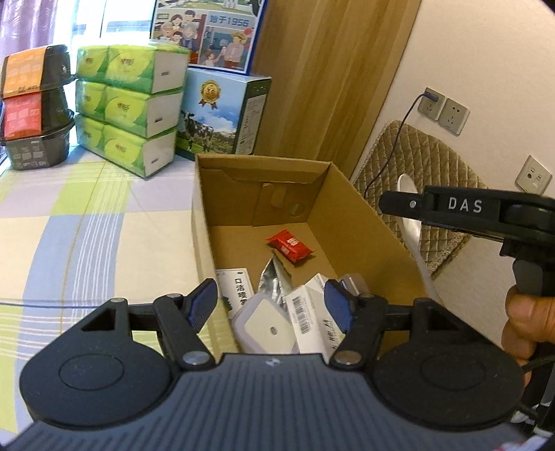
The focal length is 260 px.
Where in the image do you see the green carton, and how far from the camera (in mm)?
(222, 115), 459 mm

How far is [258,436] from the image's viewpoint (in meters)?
0.036

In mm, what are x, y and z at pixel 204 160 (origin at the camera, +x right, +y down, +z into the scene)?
(-89, -79, 321)

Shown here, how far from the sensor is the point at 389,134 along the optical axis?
0.708 m

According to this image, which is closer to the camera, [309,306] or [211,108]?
[309,306]

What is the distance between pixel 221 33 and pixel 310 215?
39.1 centimetres

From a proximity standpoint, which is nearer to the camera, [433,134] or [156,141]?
[156,141]

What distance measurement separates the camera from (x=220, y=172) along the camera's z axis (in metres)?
0.341

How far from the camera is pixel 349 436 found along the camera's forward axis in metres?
0.035

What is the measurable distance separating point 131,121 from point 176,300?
1.355ft

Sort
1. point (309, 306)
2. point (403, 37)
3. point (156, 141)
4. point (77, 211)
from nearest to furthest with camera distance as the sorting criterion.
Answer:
1. point (309, 306)
2. point (77, 211)
3. point (156, 141)
4. point (403, 37)

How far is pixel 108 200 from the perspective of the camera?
386 mm

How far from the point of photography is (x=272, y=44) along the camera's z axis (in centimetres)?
52.2

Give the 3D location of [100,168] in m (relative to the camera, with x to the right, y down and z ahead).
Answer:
(-0.356, -0.109, 0.443)

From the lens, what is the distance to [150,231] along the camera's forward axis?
0.366 metres

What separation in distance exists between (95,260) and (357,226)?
0.370 meters

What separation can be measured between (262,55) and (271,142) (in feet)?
0.839

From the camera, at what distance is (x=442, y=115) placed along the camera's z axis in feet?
1.933
